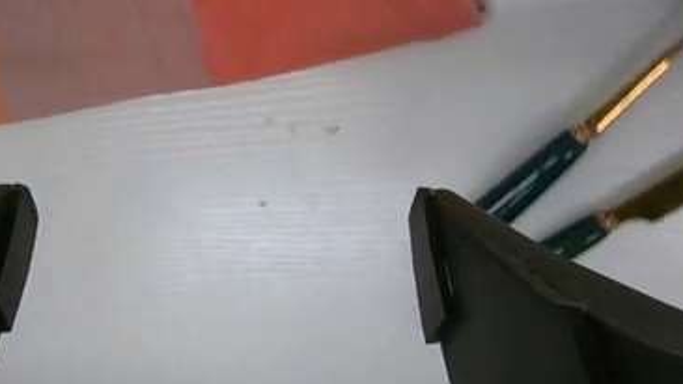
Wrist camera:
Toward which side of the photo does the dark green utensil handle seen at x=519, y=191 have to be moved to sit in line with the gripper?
left
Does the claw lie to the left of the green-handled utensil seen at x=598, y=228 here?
yes
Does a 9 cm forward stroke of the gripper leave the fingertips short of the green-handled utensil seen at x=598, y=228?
no
